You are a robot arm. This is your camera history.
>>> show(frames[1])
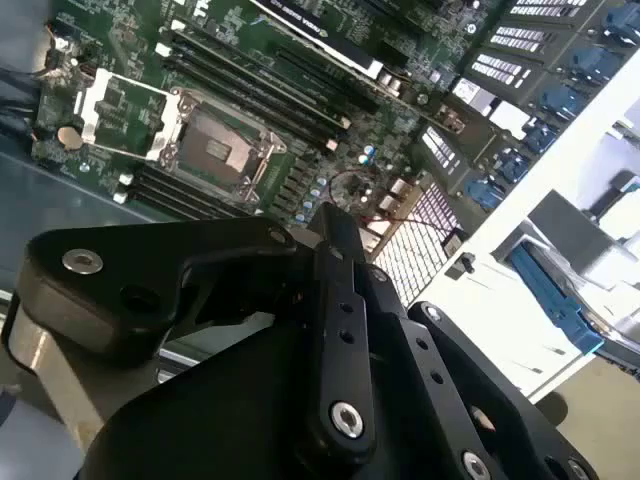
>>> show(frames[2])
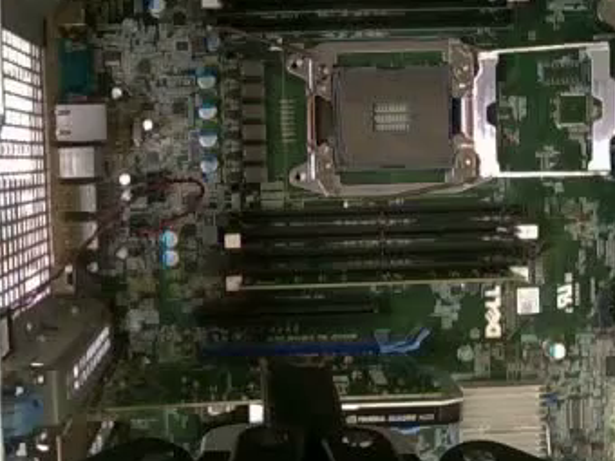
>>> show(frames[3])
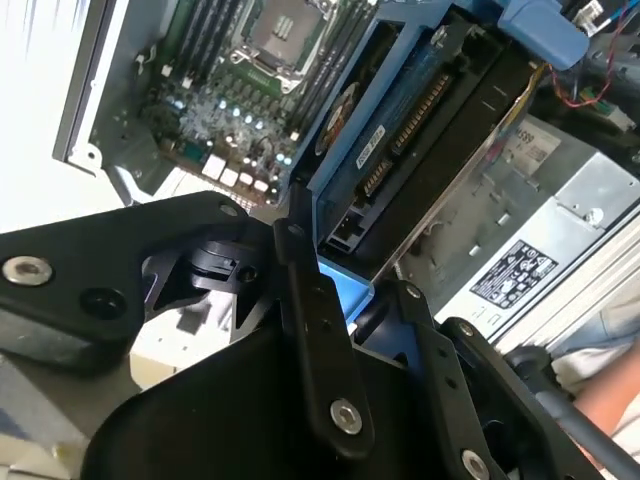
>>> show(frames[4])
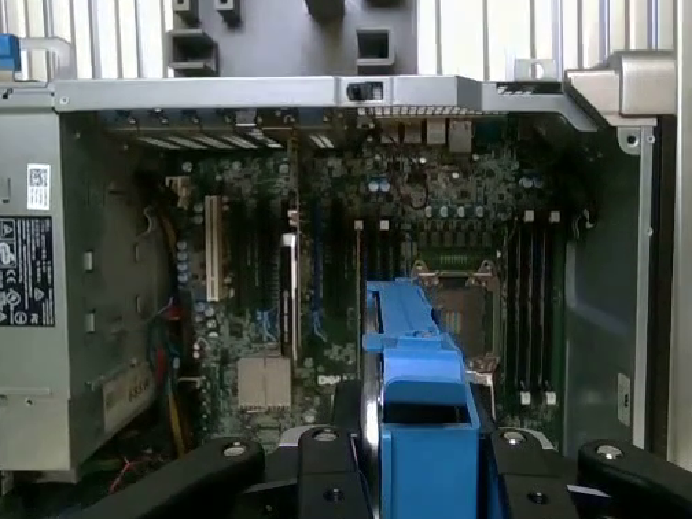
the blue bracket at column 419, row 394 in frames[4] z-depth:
12.2 cm
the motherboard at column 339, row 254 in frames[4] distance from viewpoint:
44.9 cm
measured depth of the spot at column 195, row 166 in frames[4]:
45.3 cm
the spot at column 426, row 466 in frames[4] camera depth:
11.5 cm
